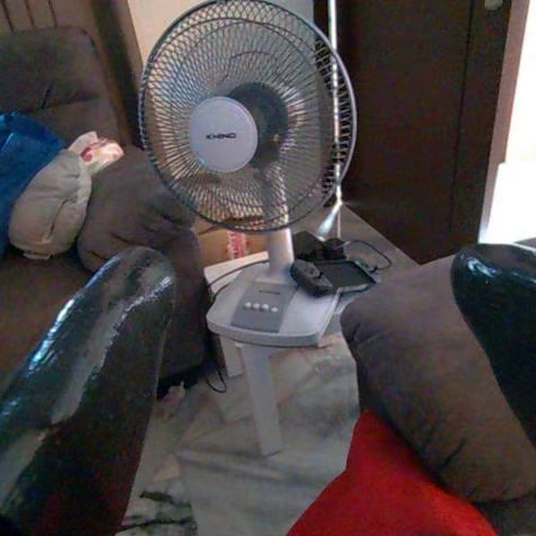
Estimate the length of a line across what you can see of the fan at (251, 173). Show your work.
True size ≈ 31.0 cm
Opposite edges: (158, 173), (344, 173)
Apparent size = 344 - 158 = 186 px
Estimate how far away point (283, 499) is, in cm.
91.4
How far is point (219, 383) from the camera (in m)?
1.23
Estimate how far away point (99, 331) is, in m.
0.07
